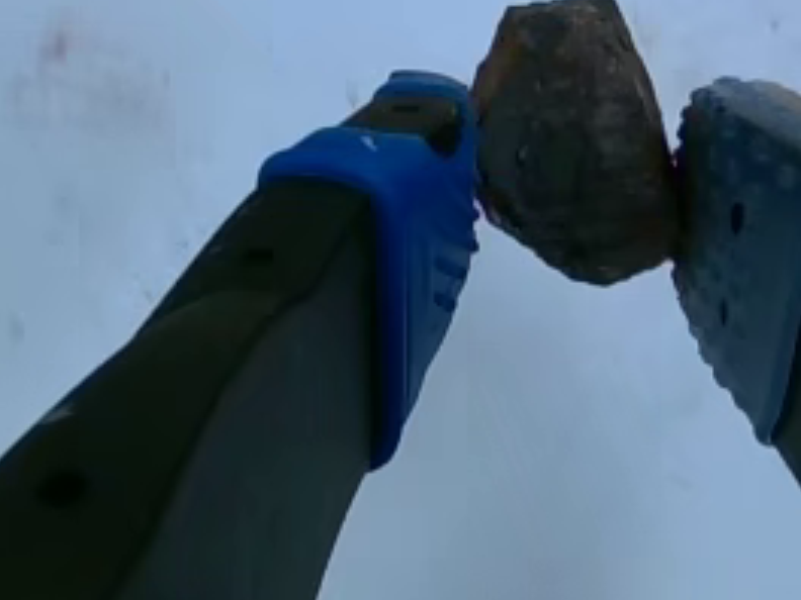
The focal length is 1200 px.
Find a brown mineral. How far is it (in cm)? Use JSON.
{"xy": [574, 140], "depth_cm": 13.4}
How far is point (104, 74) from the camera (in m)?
0.173
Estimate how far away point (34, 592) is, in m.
0.069
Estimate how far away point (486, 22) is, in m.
0.177
